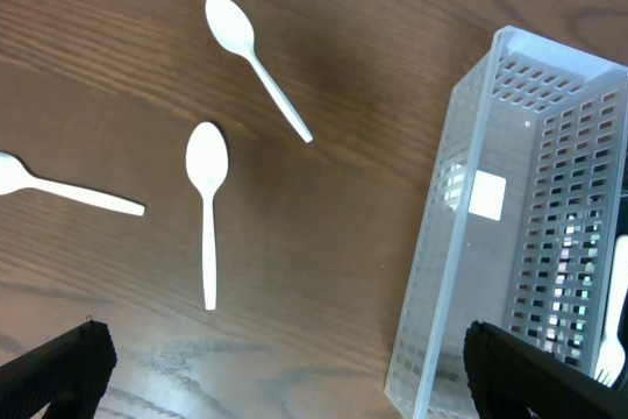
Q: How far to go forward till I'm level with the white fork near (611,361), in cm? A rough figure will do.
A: ~19 centimeters
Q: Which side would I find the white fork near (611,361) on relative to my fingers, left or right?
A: right
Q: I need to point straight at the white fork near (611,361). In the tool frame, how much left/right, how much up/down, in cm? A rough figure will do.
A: 32 centimeters to the right; 22 centimeters down
